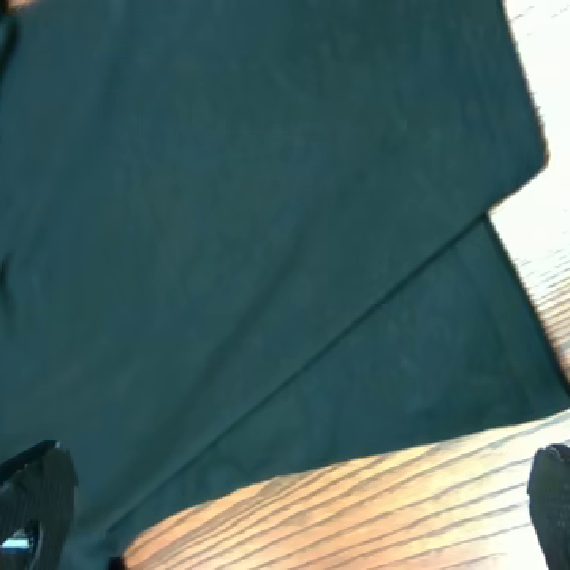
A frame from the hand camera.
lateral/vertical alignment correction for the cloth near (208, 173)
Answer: 59 mm to the left, 1 mm up.
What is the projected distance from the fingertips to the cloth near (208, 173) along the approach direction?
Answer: ~243 mm.
